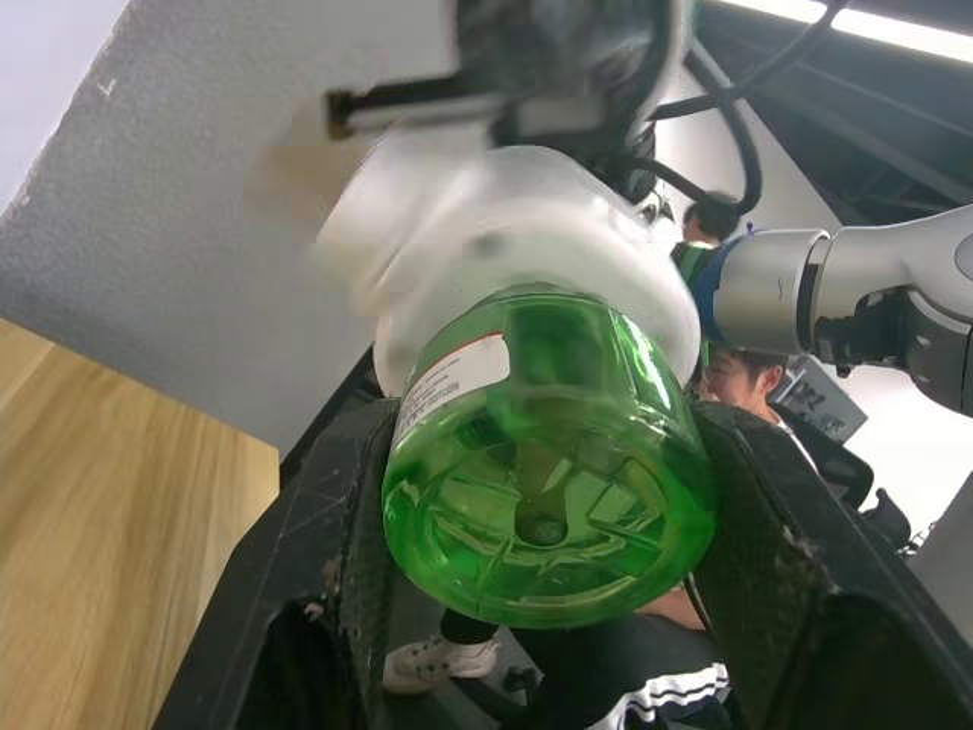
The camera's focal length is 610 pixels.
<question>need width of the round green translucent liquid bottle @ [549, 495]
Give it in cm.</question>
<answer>4 centimeters</answer>
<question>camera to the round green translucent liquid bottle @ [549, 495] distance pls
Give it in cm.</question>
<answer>8 centimeters</answer>
